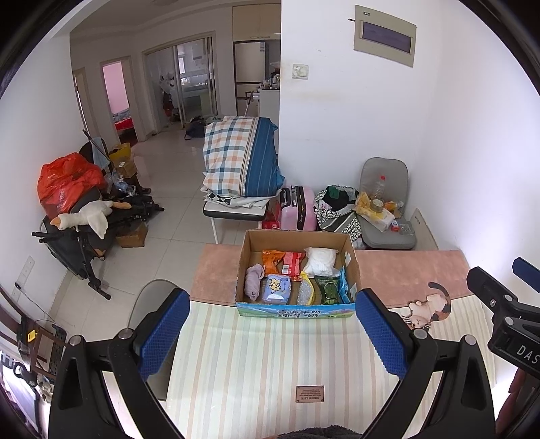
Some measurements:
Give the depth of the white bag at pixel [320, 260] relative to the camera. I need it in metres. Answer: 0.601
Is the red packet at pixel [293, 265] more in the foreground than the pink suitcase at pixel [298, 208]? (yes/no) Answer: Yes
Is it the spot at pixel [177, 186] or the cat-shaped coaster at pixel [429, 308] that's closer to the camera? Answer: cat-shaped coaster at pixel [429, 308]
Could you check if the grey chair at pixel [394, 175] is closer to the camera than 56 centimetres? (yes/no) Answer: No
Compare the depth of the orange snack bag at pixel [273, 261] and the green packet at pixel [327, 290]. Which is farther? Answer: orange snack bag
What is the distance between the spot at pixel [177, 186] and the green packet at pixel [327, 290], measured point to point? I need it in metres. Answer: 2.168
